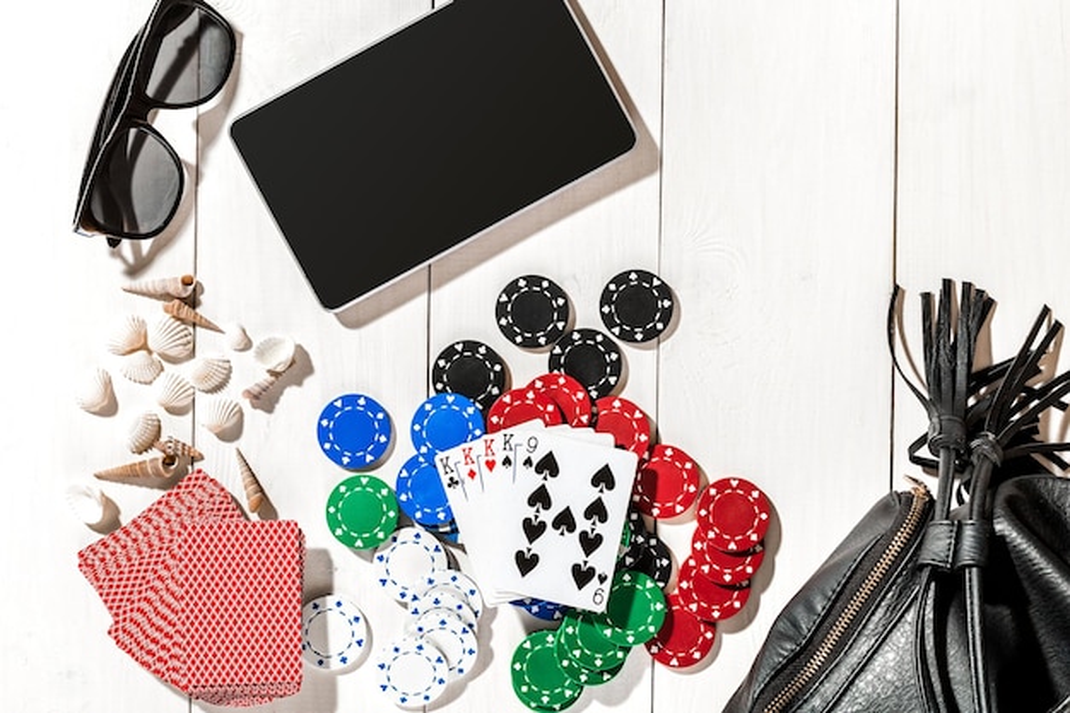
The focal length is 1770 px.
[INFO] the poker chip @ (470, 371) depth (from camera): 37 in
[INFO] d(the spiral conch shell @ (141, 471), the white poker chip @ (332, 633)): 5 in
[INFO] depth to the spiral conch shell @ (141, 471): 36 in
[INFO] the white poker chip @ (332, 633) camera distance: 36 in
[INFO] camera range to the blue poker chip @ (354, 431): 36 in
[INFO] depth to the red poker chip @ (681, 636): 36 in
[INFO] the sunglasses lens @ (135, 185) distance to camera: 36 in
